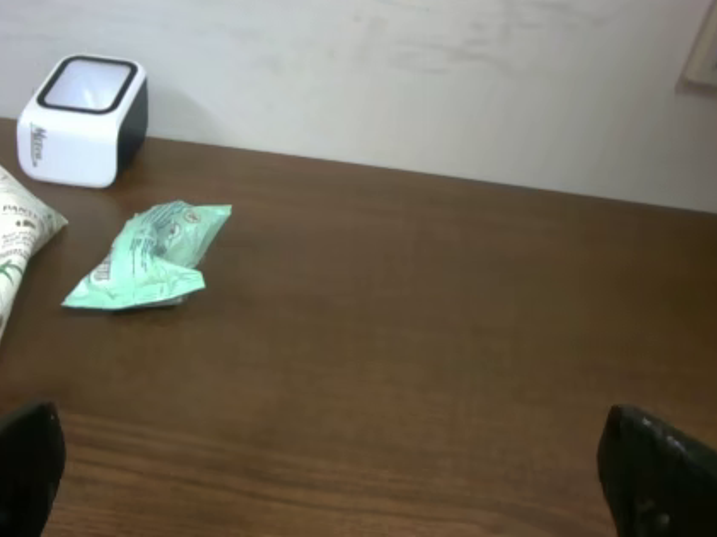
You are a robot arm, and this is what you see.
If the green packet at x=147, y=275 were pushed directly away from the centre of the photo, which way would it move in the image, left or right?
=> left
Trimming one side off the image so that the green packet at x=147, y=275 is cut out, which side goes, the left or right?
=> left
